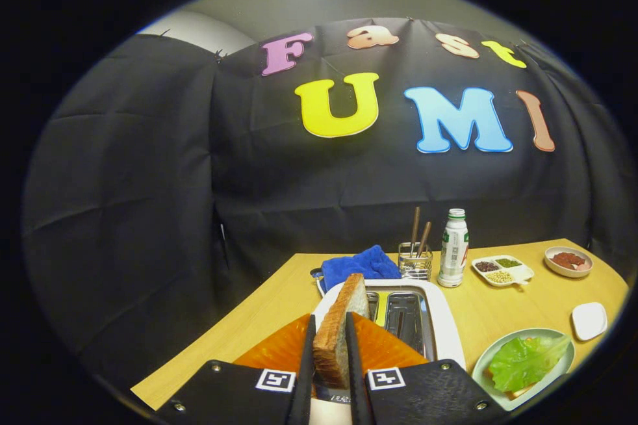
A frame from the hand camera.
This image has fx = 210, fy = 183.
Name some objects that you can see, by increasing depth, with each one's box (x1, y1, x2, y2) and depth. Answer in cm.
white bottle: [437, 209, 468, 287], 41.4 cm
blue letter M: [404, 87, 513, 153], 46.8 cm
blue towel: [321, 245, 401, 292], 47.9 cm
yellow letter U: [294, 72, 379, 138], 64.8 cm

